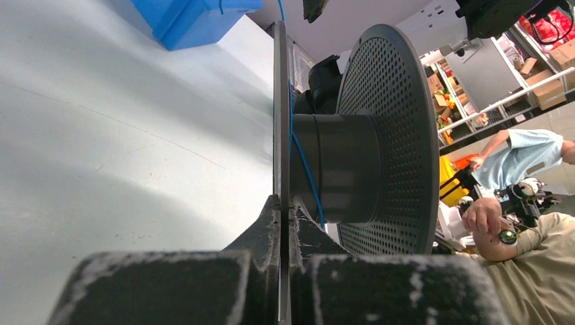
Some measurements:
Is pixel (416, 143) or pixel (499, 120) the nearer one?
pixel (416, 143)
Pixel (499, 120) and pixel (448, 127): distance in mm? Number only.
597
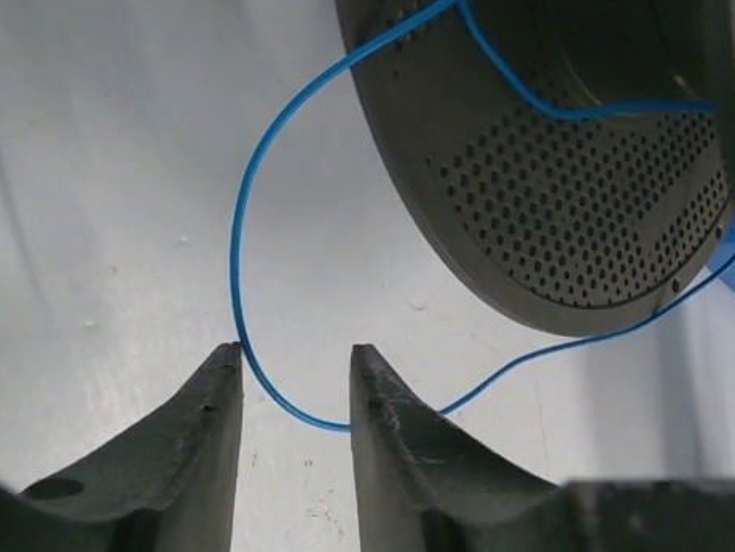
Is pixel (483, 2) or pixel (649, 230) the nearer one?
pixel (483, 2)
Pixel (423, 270) and pixel (649, 230): distance in mm? Number only.
93
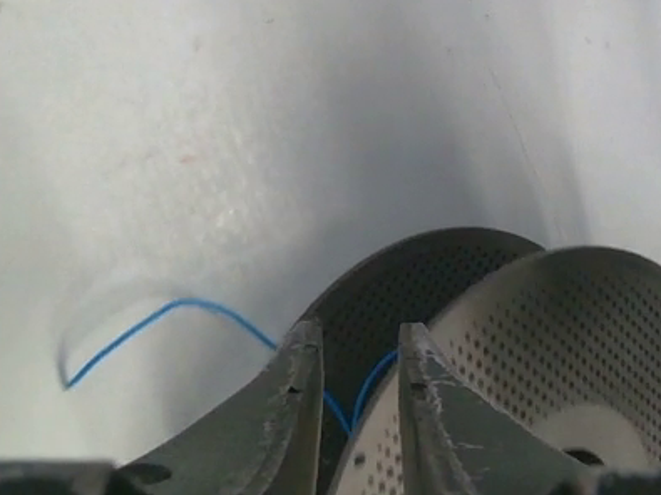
Is pixel (76, 174) or pixel (492, 176) the nearer one?
pixel (76, 174)
Pixel (218, 119) and pixel (76, 174): distance in mm? Number only.
49
